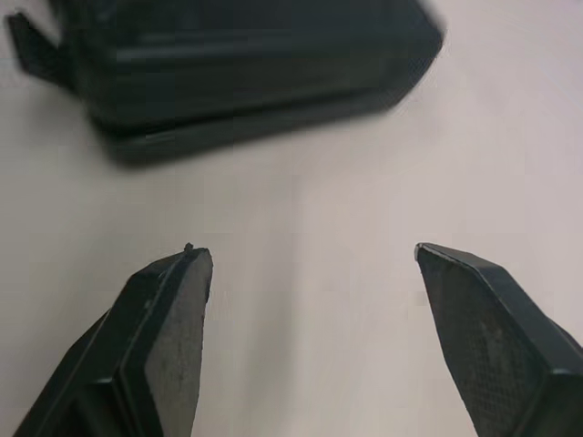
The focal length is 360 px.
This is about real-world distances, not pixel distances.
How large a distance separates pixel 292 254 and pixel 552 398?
125 millimetres

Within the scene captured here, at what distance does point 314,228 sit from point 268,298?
0.142ft

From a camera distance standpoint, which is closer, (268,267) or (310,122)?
(268,267)

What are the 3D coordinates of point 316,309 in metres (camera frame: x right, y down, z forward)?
(0.012, 0.041, 0.164)

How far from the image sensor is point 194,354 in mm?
79

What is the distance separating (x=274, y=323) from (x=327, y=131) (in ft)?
0.374

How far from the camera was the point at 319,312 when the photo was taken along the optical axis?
16.3 cm

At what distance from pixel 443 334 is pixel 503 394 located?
0.89 inches

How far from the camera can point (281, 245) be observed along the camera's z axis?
0.173 metres

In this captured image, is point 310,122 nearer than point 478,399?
No

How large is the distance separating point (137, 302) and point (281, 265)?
0.352ft

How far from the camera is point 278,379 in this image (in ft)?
0.478

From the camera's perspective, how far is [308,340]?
156mm

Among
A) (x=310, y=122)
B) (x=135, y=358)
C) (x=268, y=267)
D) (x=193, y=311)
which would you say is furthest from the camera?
(x=310, y=122)

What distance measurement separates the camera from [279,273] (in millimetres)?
167

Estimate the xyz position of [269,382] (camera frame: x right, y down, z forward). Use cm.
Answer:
(-0.9, 6.5, 14.4)

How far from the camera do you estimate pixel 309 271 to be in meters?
0.171

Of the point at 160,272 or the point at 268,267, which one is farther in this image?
the point at 268,267

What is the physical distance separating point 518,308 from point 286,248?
0.390ft

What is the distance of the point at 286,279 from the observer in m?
0.167

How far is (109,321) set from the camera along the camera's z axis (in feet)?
0.199

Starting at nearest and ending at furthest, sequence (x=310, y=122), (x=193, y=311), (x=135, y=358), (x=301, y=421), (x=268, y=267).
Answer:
(x=135, y=358)
(x=193, y=311)
(x=301, y=421)
(x=268, y=267)
(x=310, y=122)

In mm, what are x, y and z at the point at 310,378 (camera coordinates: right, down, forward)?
(8, 66, 149)
